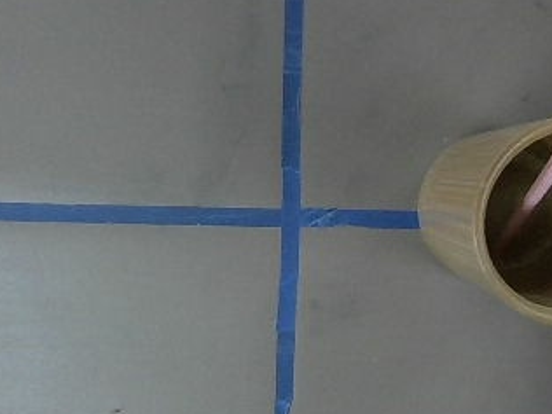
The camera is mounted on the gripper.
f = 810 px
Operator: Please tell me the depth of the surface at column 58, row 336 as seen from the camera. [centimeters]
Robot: 44.3 cm
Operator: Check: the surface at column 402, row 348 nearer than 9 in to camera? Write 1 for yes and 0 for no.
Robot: 0
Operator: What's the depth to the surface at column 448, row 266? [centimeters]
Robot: 42.3 cm
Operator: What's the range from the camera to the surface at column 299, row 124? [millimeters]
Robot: 436 mm
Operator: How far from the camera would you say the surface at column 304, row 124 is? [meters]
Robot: 0.436 m
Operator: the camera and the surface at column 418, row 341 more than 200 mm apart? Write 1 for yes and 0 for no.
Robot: 1
